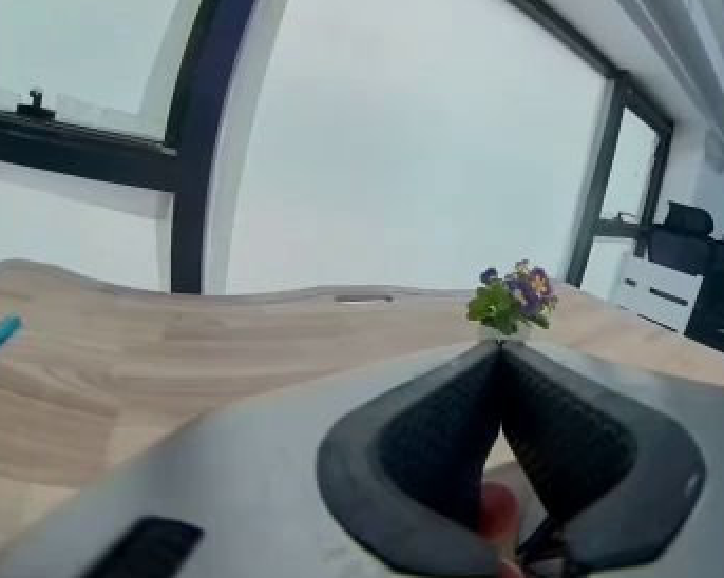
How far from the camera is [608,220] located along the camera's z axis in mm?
1410

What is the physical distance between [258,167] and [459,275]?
2.701ft

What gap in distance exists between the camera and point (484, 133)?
0.998m

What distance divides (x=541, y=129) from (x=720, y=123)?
6.976ft

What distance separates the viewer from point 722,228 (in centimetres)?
156.7

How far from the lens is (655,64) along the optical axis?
0.758 m

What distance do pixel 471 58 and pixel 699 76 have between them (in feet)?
5.302

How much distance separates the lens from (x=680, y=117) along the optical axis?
1132mm

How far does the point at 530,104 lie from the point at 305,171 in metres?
0.911

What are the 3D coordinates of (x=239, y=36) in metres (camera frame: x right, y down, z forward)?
(-0.323, -0.522, 0.601)

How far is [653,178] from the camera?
4.840 feet

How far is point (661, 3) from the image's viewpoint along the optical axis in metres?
0.548

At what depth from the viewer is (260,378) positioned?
1.415 ft

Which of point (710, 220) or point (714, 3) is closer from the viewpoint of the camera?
point (714, 3)

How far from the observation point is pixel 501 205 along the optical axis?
1172 millimetres

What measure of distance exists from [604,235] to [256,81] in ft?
5.951

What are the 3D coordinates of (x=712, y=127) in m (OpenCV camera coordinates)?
(2.434, -1.016, 1.133)

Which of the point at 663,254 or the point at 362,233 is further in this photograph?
the point at 663,254

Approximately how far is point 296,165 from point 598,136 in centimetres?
142.3

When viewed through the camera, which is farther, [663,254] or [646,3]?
[663,254]

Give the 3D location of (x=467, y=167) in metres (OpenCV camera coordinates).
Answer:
(0.363, -0.430, 1.047)
